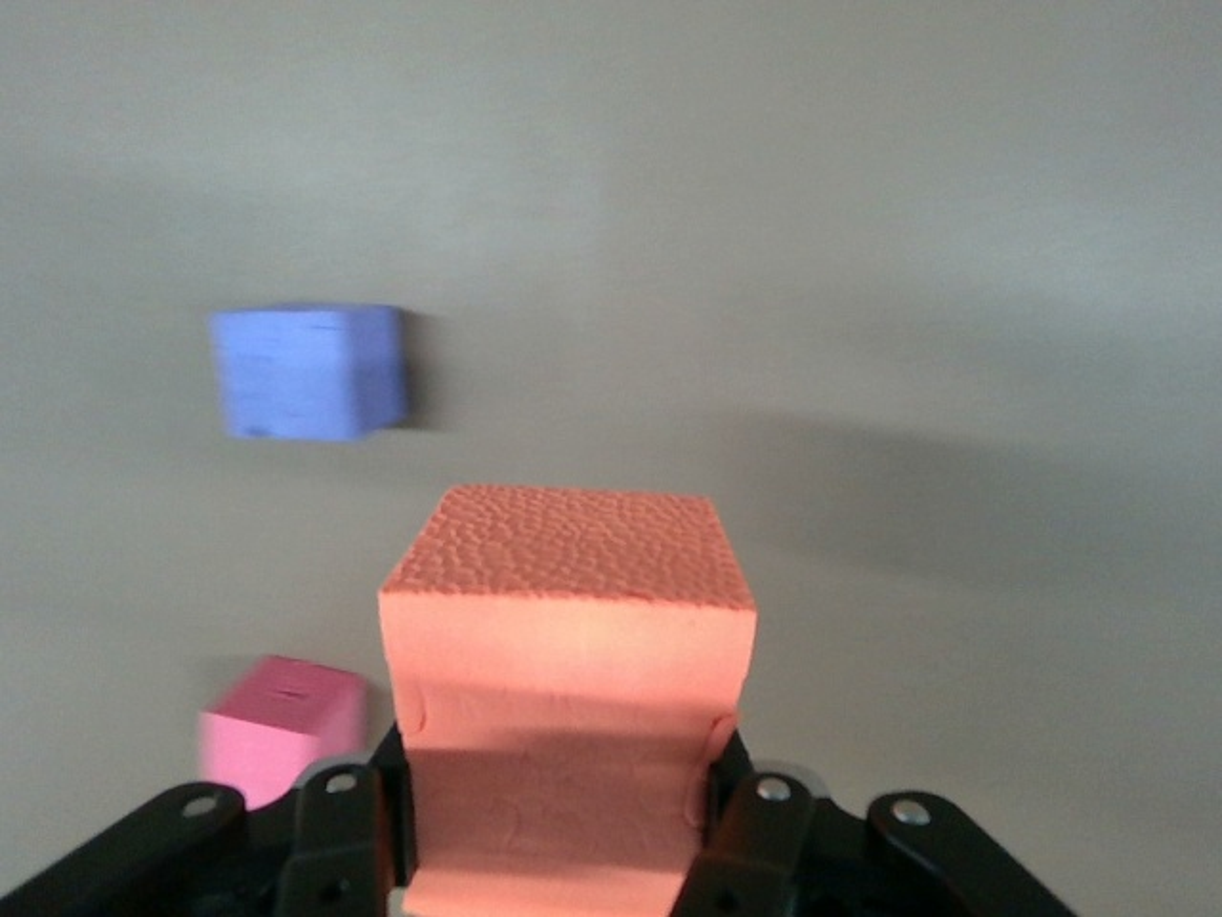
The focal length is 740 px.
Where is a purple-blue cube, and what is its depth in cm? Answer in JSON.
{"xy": [308, 373], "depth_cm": 33.1}
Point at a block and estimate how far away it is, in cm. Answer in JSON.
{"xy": [564, 688], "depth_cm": 11.5}
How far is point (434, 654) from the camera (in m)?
0.11
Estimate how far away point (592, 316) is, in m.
0.37
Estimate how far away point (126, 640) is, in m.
0.46
